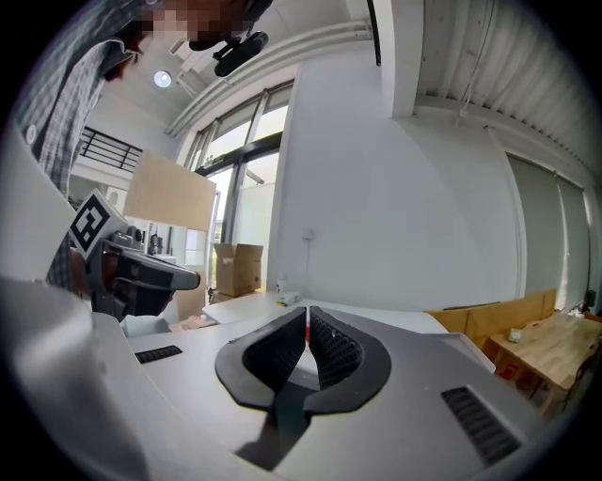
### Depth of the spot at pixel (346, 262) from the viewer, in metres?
1.023 metres.

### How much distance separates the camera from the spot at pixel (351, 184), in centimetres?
106.8 centimetres.

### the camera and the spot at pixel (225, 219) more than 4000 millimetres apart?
Nope.

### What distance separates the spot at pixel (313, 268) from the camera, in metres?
1.115 metres.

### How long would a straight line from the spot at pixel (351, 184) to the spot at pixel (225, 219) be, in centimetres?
179.0 centimetres.

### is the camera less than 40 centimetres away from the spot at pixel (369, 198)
Nope.

